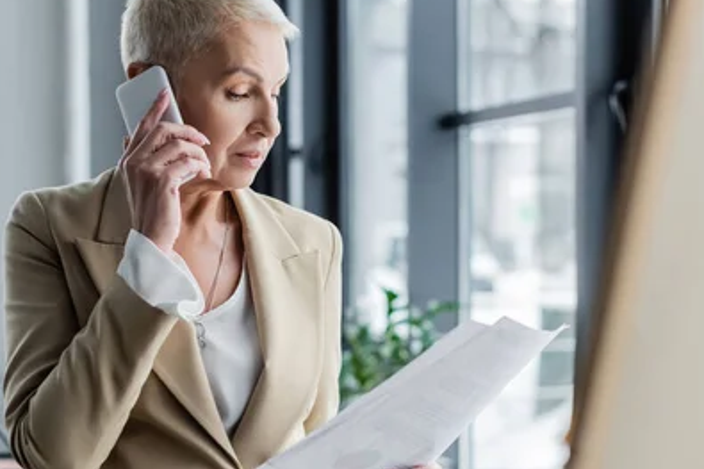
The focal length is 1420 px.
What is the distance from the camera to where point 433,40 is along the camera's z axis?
13.1ft

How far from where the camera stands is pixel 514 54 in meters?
3.59

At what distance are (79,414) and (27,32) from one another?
5.23 metres

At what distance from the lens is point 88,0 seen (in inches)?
223

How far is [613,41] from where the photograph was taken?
2876 mm

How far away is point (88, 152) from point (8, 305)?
14.1ft

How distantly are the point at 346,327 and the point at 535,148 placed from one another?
0.91 meters

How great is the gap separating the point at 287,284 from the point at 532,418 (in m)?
2.11

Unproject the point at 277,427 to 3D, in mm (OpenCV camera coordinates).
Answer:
(-76, 195, 1429)

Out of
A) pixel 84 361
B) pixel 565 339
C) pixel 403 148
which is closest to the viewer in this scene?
pixel 84 361

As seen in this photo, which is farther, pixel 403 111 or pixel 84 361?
pixel 403 111

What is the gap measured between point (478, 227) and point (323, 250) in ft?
7.85

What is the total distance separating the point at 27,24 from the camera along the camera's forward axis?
6297 mm

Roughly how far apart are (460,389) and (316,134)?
3770mm

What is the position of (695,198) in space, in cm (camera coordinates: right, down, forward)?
(14, -1, 59)

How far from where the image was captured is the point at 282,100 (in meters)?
4.87

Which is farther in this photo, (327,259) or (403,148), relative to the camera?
(403,148)

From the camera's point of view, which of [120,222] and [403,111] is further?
[403,111]

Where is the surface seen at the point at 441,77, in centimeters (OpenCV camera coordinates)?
(25, -44, 401)

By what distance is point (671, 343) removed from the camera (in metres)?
0.59

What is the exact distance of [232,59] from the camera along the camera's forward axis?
4.69 ft

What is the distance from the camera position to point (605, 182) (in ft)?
9.46

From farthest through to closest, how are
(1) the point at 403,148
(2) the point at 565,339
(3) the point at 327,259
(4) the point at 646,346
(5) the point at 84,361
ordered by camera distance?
1. (1) the point at 403,148
2. (2) the point at 565,339
3. (3) the point at 327,259
4. (5) the point at 84,361
5. (4) the point at 646,346
